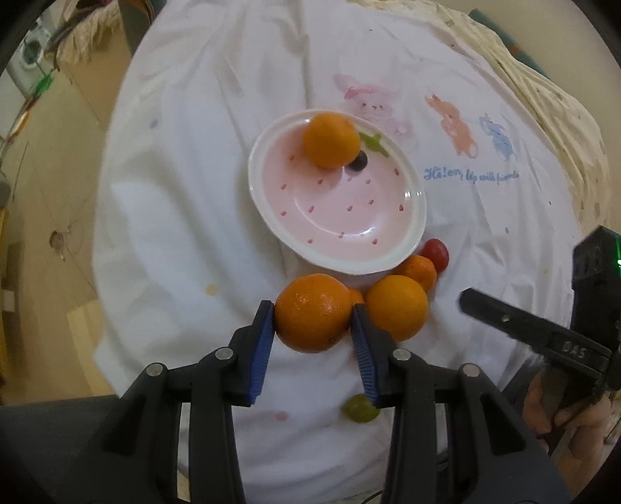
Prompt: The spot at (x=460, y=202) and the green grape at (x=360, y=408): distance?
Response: ~283 mm

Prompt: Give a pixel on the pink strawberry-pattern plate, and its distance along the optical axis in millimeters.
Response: (x=349, y=236), 244 mm

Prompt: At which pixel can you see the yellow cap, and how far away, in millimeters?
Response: I can't spot any yellow cap.

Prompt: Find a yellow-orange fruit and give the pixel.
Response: (x=396, y=308)

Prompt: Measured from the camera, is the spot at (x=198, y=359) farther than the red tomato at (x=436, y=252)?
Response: no

